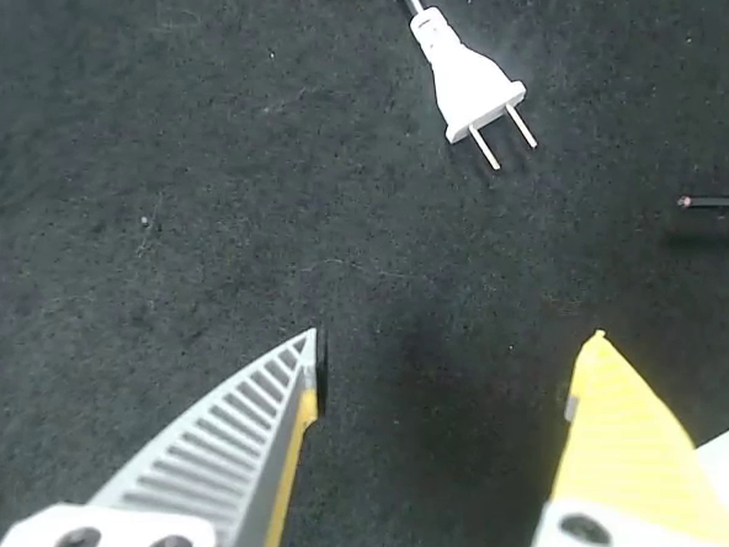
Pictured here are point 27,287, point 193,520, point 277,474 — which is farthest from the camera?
point 27,287

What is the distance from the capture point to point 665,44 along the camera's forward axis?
6.93 inches

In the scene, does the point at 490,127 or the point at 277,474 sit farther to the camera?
the point at 490,127

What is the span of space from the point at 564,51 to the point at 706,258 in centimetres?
7.6

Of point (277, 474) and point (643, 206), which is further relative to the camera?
point (643, 206)

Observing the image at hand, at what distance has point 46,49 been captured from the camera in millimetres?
167

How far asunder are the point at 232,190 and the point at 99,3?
71 millimetres

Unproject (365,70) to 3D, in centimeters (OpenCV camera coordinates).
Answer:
(0.0, -6.2, 17.1)

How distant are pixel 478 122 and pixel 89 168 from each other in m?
0.117

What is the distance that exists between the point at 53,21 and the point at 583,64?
0.163 metres

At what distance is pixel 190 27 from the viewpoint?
0.169 meters

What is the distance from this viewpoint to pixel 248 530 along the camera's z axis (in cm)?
7.9

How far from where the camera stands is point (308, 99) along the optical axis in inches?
6.67

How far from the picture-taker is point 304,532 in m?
0.162

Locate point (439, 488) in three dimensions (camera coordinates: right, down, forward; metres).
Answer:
(0.021, 0.062, 0.165)

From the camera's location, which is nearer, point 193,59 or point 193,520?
point 193,520

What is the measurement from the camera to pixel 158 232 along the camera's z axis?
6.50 inches

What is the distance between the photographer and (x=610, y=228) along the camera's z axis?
172 mm

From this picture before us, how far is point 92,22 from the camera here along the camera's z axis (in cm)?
16.8

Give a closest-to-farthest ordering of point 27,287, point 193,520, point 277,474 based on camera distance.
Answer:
point 193,520, point 277,474, point 27,287

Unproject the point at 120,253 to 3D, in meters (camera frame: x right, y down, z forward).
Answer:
(-0.072, -0.006, 0.164)

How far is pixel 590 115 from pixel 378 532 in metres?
0.140

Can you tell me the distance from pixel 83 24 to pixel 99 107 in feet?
0.088
